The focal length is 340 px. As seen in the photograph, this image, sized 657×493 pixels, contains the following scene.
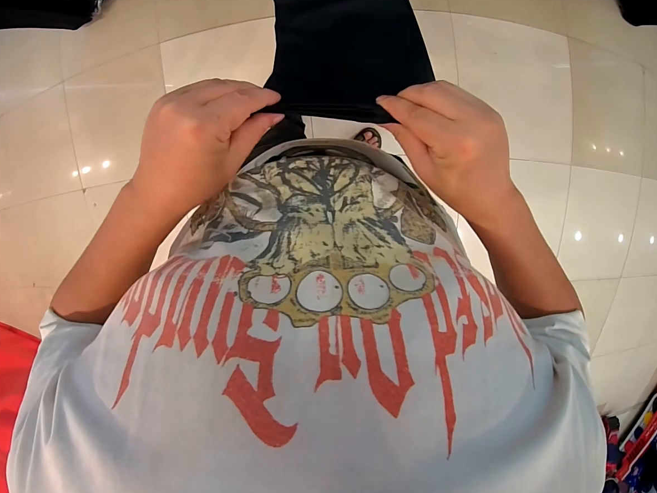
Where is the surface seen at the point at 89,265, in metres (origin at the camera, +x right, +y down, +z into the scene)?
(-0.222, 0.016, 0.260)

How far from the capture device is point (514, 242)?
0.873ft

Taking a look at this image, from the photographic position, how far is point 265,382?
145 mm

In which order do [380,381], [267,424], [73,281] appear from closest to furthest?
1. [267,424]
2. [380,381]
3. [73,281]

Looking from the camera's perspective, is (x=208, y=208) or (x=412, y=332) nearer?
(x=412, y=332)

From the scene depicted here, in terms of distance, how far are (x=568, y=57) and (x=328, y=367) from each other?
5.569 ft

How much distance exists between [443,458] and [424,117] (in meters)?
0.22

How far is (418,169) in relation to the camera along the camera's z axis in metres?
0.27

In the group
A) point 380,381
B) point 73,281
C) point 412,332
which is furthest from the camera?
point 73,281

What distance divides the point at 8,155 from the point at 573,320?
2601mm

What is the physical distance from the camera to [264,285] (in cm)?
20.5

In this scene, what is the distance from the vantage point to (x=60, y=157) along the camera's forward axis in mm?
1381

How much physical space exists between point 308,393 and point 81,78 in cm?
191.5

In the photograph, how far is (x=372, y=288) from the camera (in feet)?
0.67

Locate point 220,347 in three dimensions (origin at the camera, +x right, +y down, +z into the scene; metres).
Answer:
(-0.053, 0.050, 0.157)

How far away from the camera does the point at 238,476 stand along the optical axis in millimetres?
109

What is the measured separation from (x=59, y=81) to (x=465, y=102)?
2.01 metres

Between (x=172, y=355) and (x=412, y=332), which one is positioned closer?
(x=172, y=355)

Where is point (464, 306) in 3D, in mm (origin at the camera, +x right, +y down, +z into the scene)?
(86, 35, 197)

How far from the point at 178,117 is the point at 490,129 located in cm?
21.6

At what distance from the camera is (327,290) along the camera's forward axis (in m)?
0.20

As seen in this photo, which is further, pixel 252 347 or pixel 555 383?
pixel 555 383

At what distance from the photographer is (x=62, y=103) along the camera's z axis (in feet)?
4.19
